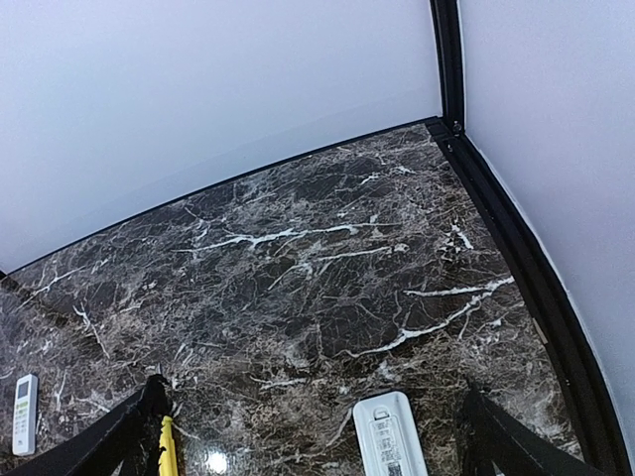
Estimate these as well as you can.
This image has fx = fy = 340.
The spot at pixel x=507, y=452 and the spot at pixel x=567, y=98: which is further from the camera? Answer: The spot at pixel x=567, y=98
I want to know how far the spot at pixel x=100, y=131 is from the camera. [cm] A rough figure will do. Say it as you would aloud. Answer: Forty-seven centimetres
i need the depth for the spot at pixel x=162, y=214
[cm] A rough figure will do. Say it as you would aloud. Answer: Fifty-six centimetres
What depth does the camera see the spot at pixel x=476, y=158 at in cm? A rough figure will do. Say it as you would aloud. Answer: Forty-four centimetres
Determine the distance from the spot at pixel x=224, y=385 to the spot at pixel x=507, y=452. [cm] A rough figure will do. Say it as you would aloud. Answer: Thirty-two centimetres
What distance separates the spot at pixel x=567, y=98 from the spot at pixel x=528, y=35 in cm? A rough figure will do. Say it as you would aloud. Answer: Eight centimetres
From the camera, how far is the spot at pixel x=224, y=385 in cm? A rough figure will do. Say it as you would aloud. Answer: Thirty-three centimetres
